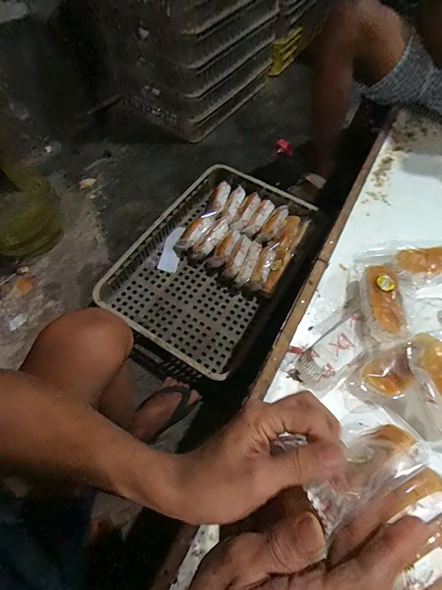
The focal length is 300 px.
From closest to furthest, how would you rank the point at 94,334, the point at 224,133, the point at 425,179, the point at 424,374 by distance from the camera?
the point at 94,334 → the point at 424,374 → the point at 425,179 → the point at 224,133

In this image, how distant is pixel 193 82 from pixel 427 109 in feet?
2.33

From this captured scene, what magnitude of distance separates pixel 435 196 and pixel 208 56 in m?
0.80

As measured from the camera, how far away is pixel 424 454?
0.38 metres

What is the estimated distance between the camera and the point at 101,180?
42.29 inches

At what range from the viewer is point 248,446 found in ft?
0.65

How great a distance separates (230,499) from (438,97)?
3.685ft

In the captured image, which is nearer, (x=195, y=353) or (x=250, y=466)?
(x=250, y=466)

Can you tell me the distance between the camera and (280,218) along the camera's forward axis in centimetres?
91.2

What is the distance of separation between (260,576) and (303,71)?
1883 millimetres

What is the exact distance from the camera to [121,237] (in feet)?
3.16

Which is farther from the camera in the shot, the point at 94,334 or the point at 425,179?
the point at 425,179

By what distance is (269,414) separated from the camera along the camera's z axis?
0.21 m

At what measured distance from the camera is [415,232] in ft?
2.04

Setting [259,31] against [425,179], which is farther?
[259,31]

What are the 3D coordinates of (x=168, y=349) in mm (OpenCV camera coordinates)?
(-123, 127, 695)

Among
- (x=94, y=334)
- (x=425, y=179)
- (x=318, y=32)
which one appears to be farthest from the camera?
(x=318, y=32)

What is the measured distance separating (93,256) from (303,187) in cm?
71.9

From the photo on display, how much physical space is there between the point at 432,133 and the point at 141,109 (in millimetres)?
944

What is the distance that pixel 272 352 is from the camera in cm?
46.9

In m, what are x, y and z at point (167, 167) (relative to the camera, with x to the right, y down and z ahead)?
(-0.221, -0.530, 1.230)

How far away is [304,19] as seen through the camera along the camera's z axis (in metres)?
1.28

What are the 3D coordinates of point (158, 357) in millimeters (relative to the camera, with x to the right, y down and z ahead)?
(-162, 161, 765)
